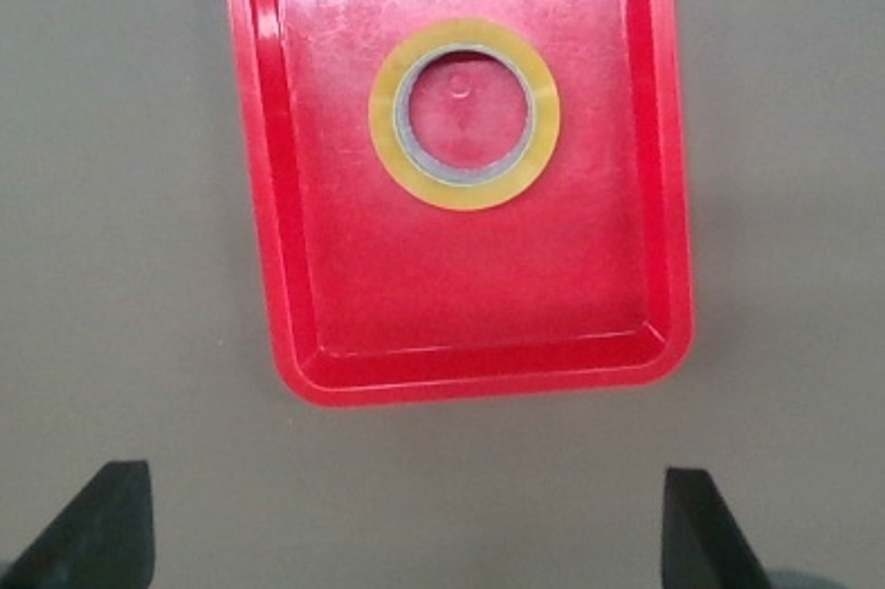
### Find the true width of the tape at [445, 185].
109mm

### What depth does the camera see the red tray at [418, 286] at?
572mm

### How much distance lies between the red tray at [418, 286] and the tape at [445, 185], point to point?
91mm

